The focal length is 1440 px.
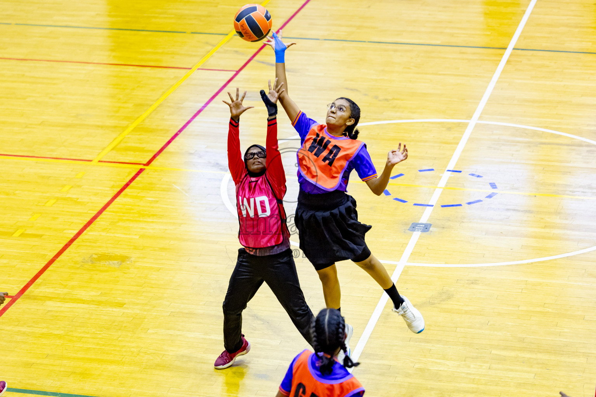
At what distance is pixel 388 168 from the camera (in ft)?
31.5

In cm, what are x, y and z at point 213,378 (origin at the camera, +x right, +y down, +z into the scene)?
(-65, 140, 1112)

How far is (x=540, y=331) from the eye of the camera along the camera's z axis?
472 inches

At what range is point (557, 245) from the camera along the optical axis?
571 inches

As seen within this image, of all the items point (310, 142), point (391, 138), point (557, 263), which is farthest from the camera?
point (391, 138)

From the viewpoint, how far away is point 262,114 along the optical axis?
69.4ft

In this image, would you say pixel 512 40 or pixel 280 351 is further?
pixel 512 40

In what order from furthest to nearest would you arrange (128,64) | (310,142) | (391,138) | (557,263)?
1. (128,64)
2. (391,138)
3. (557,263)
4. (310,142)

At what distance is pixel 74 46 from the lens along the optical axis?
89.5 feet

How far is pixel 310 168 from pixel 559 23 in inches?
743

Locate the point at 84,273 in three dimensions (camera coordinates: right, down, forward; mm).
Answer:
(-2097, 741, 14094)

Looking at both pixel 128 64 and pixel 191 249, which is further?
pixel 128 64

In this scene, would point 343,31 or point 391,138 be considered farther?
point 343,31

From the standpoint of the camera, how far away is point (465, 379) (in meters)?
10.9

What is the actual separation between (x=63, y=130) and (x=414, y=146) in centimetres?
517

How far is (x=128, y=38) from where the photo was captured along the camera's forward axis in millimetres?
28141

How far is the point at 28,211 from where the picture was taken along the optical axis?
16.5 meters

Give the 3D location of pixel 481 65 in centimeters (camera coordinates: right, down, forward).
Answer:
(311, -225, 2433)

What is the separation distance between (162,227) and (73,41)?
1292 centimetres

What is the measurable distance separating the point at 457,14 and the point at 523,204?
14237 millimetres

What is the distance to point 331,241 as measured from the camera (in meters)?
10.3

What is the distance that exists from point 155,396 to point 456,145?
9.13 metres

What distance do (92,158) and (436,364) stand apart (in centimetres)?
876
